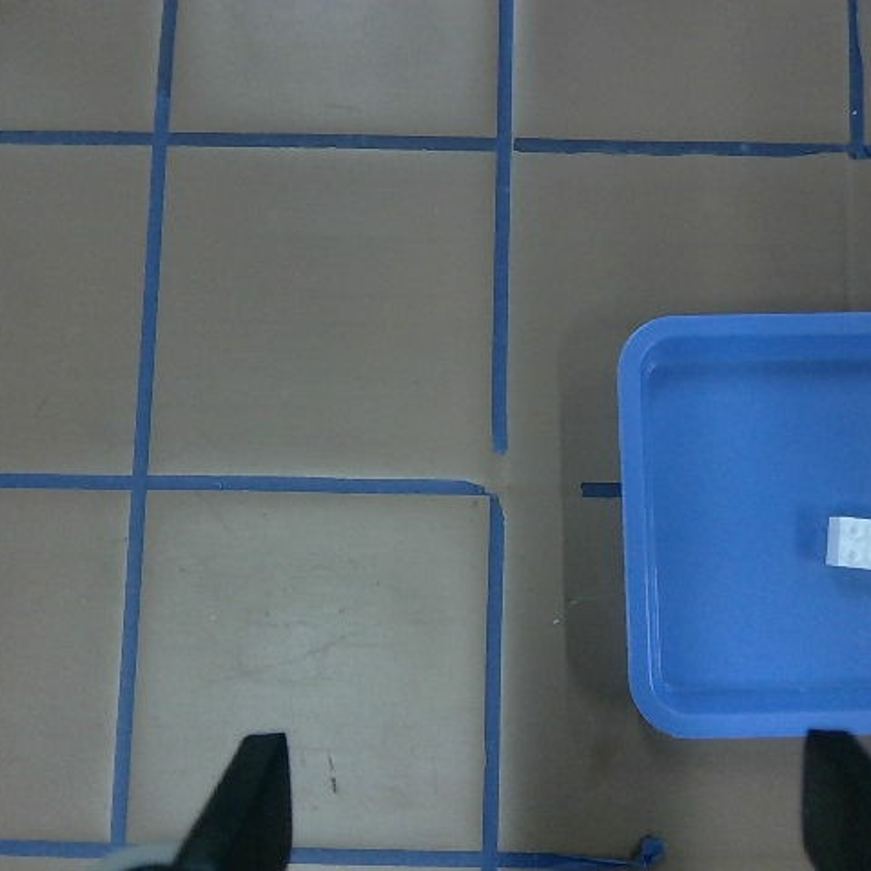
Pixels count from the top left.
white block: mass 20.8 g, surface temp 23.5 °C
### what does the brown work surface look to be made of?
It looks like cardboard.

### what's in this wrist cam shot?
A top-down view of a brown surface marked with a blue tape grid, with a blue tray holding a small white studded block at the right and dark gripper fingers at the bottom.

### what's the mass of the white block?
20.8 g

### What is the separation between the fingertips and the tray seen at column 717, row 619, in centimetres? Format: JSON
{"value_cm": 42.0}

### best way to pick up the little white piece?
Center the gripper over it, come straight down and close gently on two opposite sides, keeping the fingers clear of the container's walls.

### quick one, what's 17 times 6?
102

